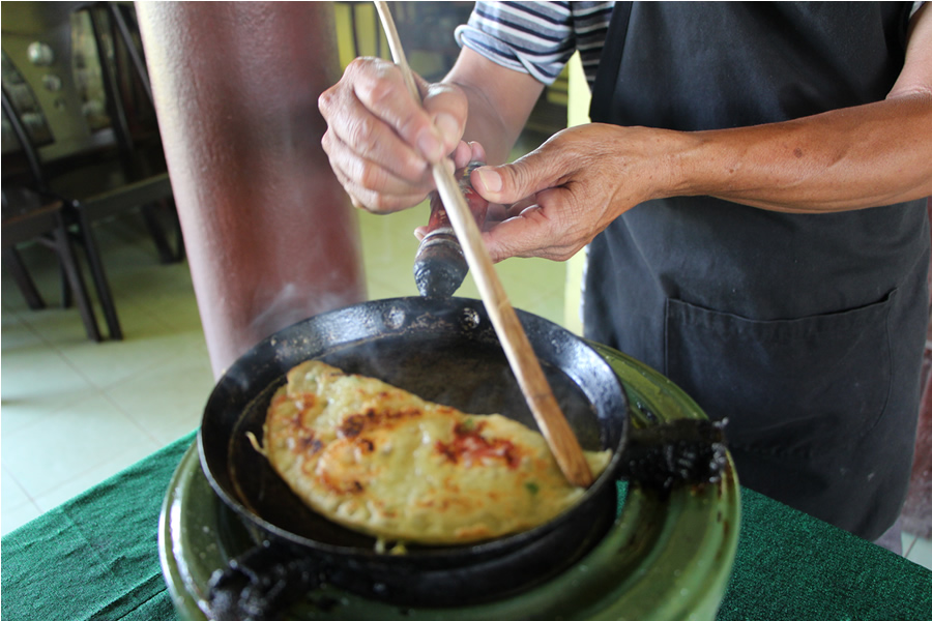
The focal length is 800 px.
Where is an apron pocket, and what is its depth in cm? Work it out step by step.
Position in the image: (783, 376)
Edges: (667, 361), (889, 388)
Span in the image = √((889 − 667)² + (388 − 361)²) = 224 px
True span ≈ 20.4 cm
Distance = focal length × true span ÷ span in the image = 800 × 20.4 ÷ 224 = 72.9 cm
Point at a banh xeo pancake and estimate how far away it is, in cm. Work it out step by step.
Position in the image: (410, 463)
Edges: (264, 425), (575, 500)
Span in the image = √((575 − 264)² + (500 − 425)²) = 320 px
True span ≈ 20.7 cm
Distance = focal length × true span ÷ span in the image = 800 × 20.7 ÷ 320 = 51.8 cm
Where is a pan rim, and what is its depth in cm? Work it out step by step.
Position in the image: (415, 549)
Edges: (198, 443), (627, 434)
Span in the image = √((627 − 198)² + (443 − 434)²) = 429 px
True span ≈ 23.4 cm
Distance = focal length × true span ÷ span in the image = 800 × 23.4 ÷ 429 = 43.6 cm
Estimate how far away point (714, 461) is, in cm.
50.1
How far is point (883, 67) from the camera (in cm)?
65.5
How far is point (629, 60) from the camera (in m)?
0.706
